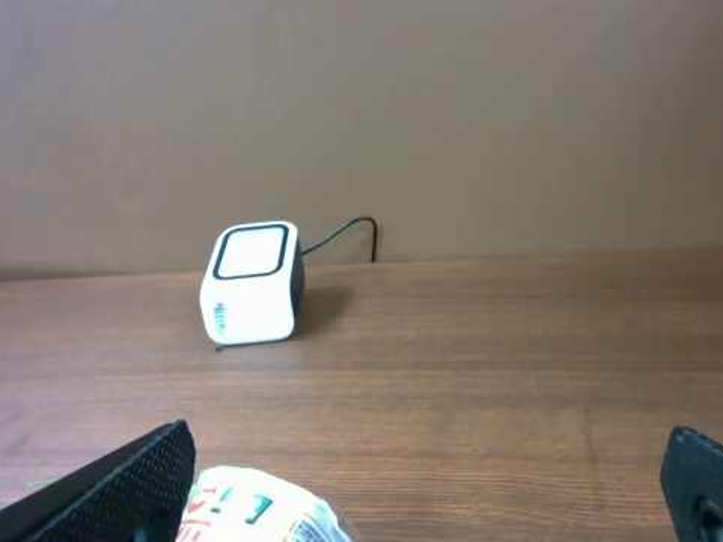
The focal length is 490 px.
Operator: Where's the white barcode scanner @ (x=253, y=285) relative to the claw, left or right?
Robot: left
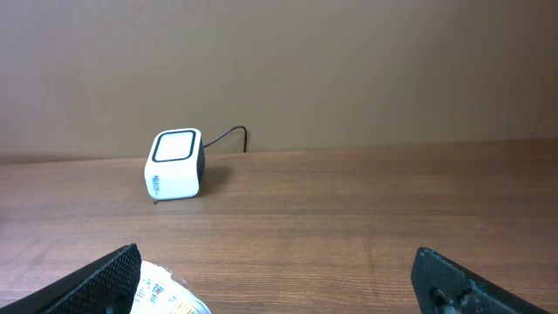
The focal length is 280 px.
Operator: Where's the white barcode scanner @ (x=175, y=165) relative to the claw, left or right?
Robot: left
